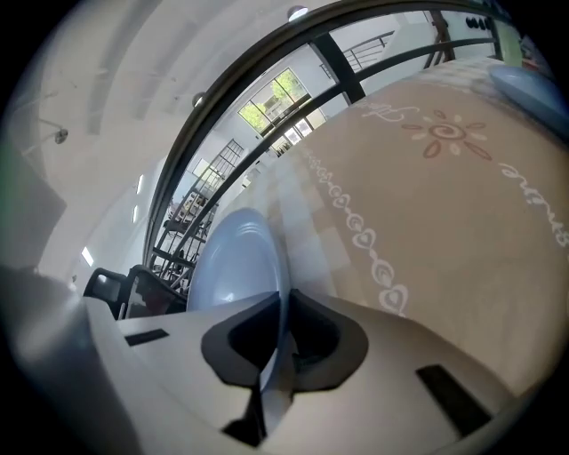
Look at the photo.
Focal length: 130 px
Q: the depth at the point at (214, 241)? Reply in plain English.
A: Roughly 0.217 meters from the viewpoint.
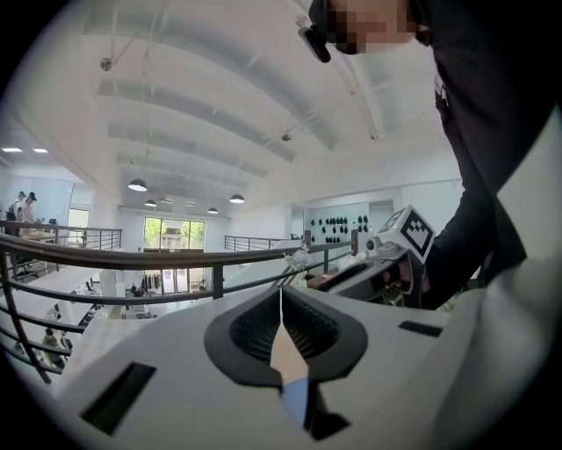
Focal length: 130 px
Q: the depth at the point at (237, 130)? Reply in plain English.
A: Roughly 2.870 meters from the viewpoint.
